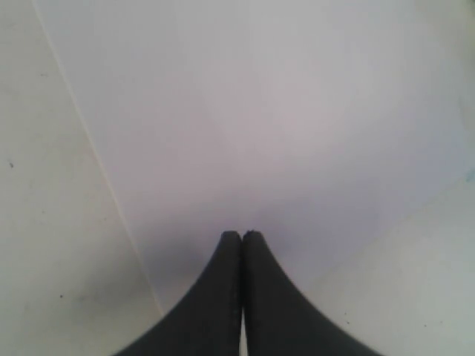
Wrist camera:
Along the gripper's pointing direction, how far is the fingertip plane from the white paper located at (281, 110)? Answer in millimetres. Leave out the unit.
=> 45
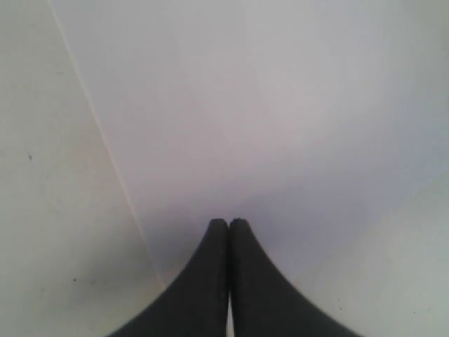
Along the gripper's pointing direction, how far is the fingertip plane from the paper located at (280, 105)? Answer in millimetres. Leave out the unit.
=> 45
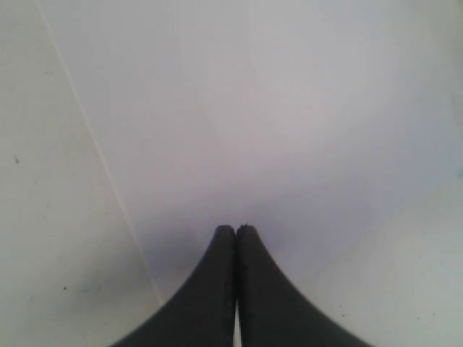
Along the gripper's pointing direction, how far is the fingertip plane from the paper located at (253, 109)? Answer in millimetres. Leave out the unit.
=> 39
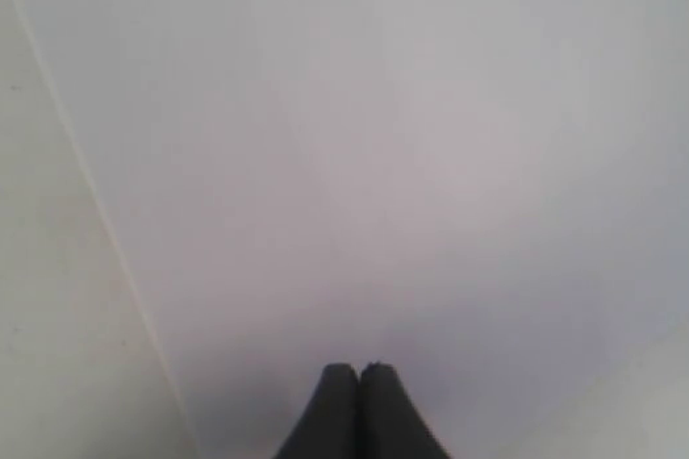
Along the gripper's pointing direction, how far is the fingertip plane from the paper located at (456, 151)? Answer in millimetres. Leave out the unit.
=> 48
